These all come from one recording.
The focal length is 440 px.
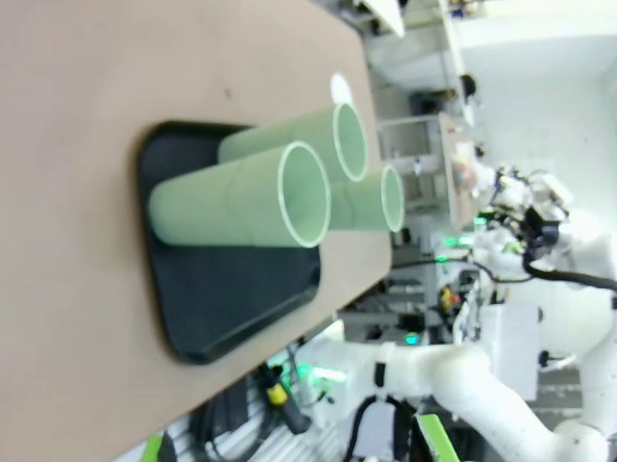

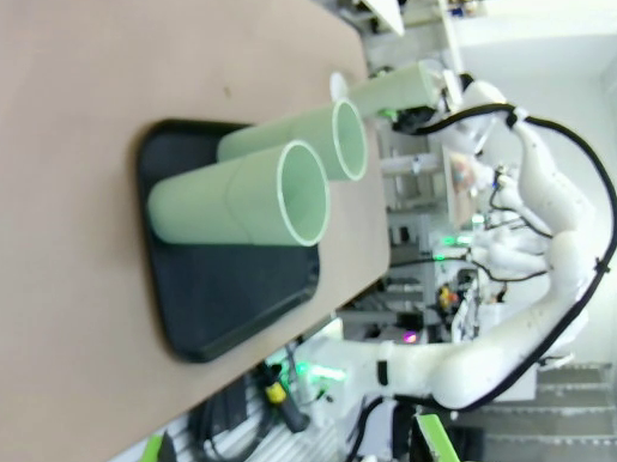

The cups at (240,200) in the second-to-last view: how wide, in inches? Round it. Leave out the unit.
3
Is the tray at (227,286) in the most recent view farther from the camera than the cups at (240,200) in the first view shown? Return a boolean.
true
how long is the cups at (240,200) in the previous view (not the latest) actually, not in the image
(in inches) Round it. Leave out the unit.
7
